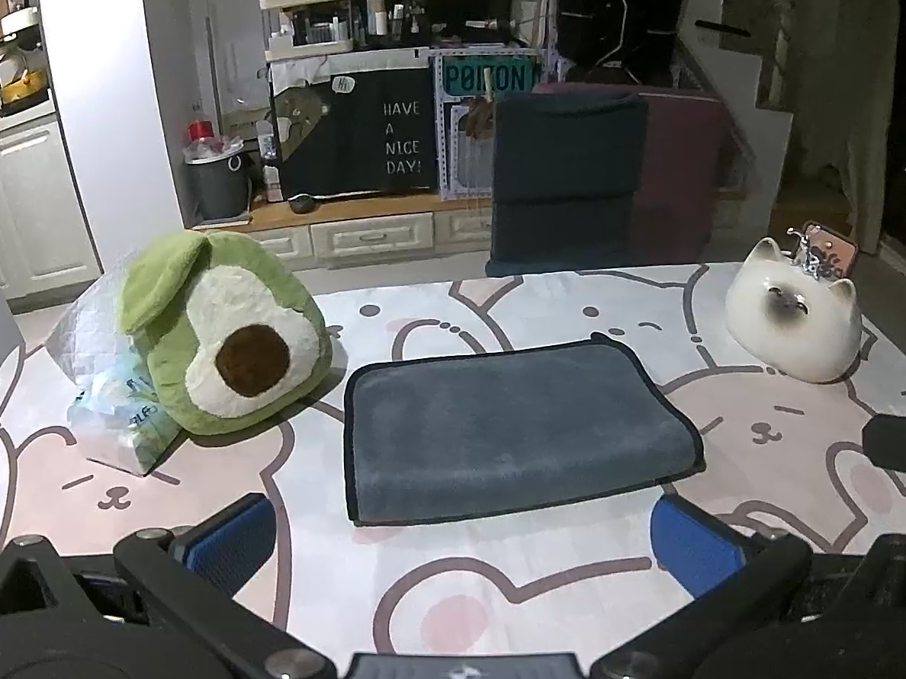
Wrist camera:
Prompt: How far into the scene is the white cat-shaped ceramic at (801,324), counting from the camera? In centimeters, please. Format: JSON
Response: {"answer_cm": 53.2}

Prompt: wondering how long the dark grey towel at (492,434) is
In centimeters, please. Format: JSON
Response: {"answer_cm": 29.7}

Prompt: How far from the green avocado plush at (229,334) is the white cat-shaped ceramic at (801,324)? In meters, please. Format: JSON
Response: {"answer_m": 0.572}

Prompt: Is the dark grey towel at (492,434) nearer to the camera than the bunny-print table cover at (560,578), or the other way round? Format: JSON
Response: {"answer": "bunny-print table cover"}

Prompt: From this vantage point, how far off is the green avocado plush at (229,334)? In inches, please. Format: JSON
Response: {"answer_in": 18.7}

